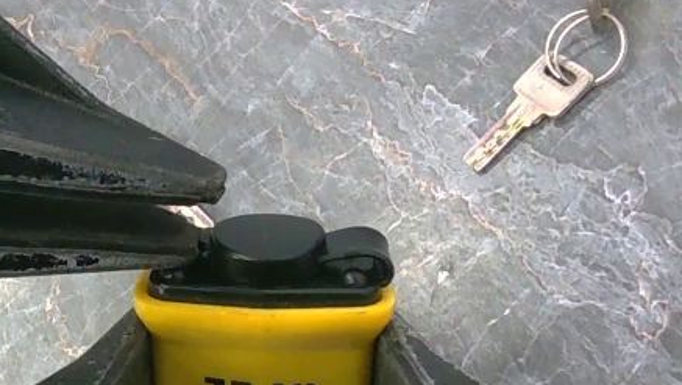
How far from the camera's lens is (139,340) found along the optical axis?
0.116m

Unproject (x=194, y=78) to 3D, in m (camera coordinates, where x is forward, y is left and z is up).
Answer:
(0.254, 0.056, 0.043)

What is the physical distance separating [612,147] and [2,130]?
156 millimetres

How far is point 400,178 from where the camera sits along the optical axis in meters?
0.211

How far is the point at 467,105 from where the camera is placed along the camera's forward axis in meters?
0.212

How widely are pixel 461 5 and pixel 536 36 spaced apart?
0.088 feet

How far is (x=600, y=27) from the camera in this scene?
0.197 m

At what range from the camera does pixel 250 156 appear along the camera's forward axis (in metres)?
0.233

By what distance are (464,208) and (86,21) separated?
0.611ft

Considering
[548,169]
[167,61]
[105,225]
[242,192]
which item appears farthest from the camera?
[167,61]

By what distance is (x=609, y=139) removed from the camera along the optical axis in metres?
0.194

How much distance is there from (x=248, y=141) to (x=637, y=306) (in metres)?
0.131

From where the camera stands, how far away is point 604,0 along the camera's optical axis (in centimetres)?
19.3

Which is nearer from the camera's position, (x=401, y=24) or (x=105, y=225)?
(x=105, y=225)

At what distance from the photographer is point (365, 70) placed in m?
0.228

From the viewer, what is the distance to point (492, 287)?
0.624 feet

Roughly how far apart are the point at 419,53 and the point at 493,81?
0.027 meters

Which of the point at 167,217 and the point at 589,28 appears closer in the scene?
the point at 167,217

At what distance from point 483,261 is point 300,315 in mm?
86

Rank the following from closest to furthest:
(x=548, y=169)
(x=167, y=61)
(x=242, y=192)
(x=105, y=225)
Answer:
(x=105, y=225)
(x=548, y=169)
(x=242, y=192)
(x=167, y=61)

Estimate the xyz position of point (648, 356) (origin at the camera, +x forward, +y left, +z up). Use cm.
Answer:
(17.2, -7.5, -4.1)

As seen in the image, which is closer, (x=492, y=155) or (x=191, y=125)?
(x=492, y=155)

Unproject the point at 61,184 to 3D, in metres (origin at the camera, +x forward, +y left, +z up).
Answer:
(0.104, 0.045, 0.001)
